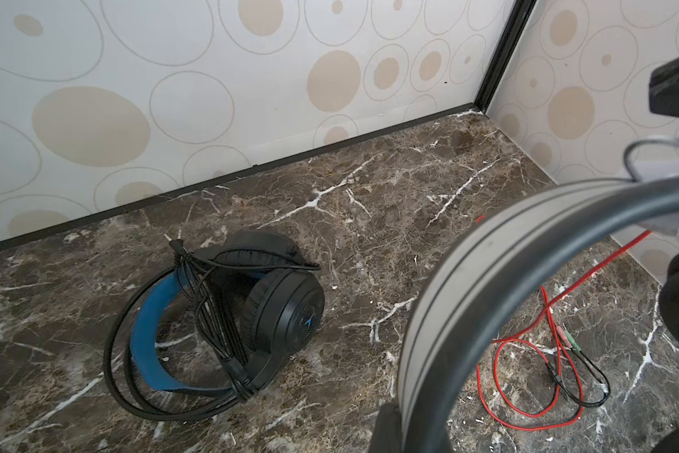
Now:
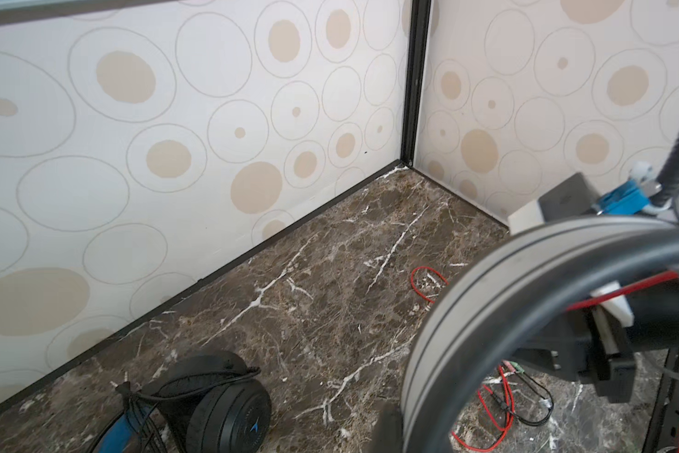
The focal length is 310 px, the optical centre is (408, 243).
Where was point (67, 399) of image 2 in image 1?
[112, 243]
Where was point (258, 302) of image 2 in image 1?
[314, 204]
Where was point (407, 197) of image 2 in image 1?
[479, 143]
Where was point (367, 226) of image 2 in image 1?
[434, 161]
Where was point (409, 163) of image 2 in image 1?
[482, 110]
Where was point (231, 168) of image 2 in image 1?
[317, 48]
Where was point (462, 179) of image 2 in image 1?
[538, 141]
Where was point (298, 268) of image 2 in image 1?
[359, 182]
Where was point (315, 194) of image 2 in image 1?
[385, 112]
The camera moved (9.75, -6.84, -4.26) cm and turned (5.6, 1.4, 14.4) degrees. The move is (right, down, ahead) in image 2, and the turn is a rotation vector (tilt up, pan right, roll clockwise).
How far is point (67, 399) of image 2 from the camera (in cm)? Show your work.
Same point in image 1: (112, 243)
Lens distortion: small, but non-square pixels can throw off triangulation
Depth ~ 44.0 cm
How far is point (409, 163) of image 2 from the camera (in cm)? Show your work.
Same point in image 1: (482, 110)
Lens distortion: small, but non-square pixels can throw off triangulation
Depth ~ 91.2 cm
